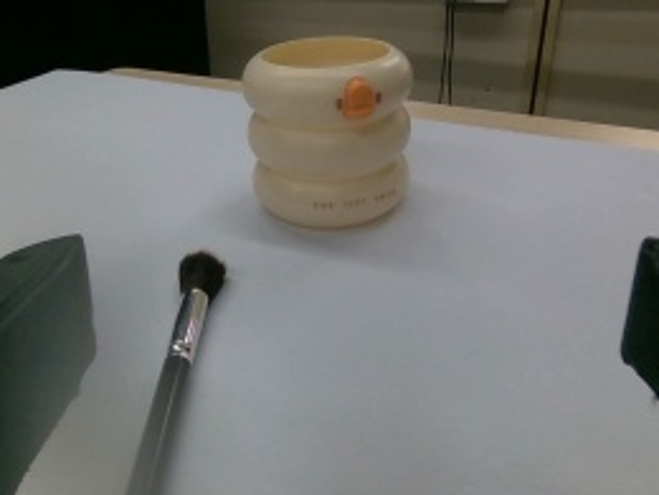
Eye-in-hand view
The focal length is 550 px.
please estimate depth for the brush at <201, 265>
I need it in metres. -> It's roughly 0.293 metres from the lens.
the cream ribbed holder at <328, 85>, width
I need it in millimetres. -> It measures about 97 millimetres.
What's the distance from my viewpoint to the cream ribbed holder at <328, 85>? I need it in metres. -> Maybe 0.298 metres.
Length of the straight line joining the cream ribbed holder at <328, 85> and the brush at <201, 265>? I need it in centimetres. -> Straight line: 11.8 centimetres.
